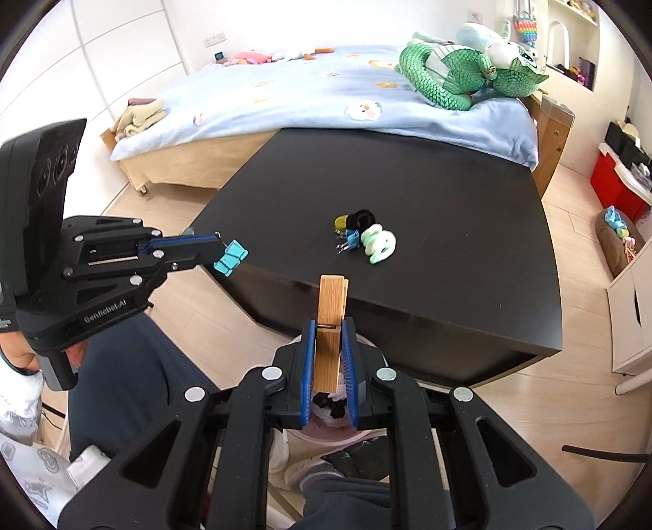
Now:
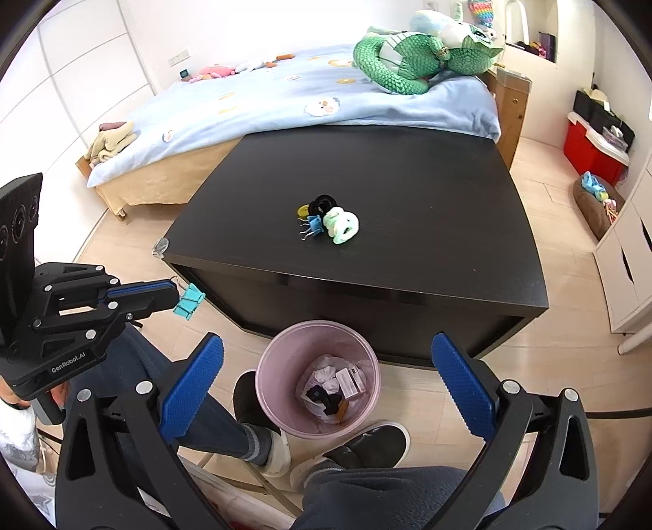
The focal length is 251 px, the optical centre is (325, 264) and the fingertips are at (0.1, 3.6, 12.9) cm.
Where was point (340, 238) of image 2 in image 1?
[376, 258]
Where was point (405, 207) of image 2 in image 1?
[440, 230]
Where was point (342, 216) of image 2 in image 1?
[381, 235]
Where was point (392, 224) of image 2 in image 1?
[426, 247]
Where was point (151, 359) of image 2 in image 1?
[159, 343]
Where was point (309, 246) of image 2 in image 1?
[343, 260]
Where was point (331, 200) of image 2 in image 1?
[370, 216]
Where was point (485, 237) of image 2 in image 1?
[513, 270]
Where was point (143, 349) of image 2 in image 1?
[151, 333]
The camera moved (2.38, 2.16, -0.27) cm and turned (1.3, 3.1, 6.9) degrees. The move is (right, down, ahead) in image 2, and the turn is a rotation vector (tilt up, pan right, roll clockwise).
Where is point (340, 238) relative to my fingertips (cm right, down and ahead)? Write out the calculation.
Match in image 1: (376, 258)
Lens distortion: small
Corrected for the turn = (376, 258) rotated by (-1.3, -3.1, -6.9) degrees = (361, 259)
Shift in x = 361 - 340 = 21 px
Pixels from centre = 361 - 325 = 36 px
Depth = (focal length × move right - pixels from centre × move ahead) / shift = (251 × 2.38 - 36 × (-0.27)) / 21 = (597.38 - (-9.72)) / 21 = 607.1 / 21 = 28.9 cm
Right of the camera = (x - centre x) × depth / focal length = (340 - 325) × 28.9 / 251 = 1.7 cm
Down from the camera = (y - centre y) × depth / focal length = (238 - 264) × 28.9 / 251 = -3.0 cm
Offset = (right, down, depth) - fingertips = (1.7, -3.0, 28.9) - (0.1, 3.6, 12.9) = (1.6, -6.6, 16.0) cm
Would the fingertips close on that exact spot? no
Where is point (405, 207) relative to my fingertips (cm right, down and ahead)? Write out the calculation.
Match in image 1: (440, 230)
Lens distortion: small
Corrected for the turn = (440, 230) rotated by (-1.3, -3.1, -6.9) degrees = (419, 224)
Shift in y = 224 - 207 = 17 px
Pixels from centre = 224 - 264 = -40 px
Depth = (focal length × move down - pixels from centre × move ahead) / shift = (251 × 2.16 - (-40) × (-0.27)) / 17 = (542.16 - 10.8) / 17 = 531.36 / 17 = 31.3 cm
Right of the camera ≈ 10.5 cm
Down from the camera ≈ -7.4 cm
Offset = (right, down, depth) - fingertips = (10.5, -7.4, 31.3) - (0.1, 3.6, 12.9) = (10.4, -11.0, 18.4) cm
Would the fingertips close on that exact spot? no
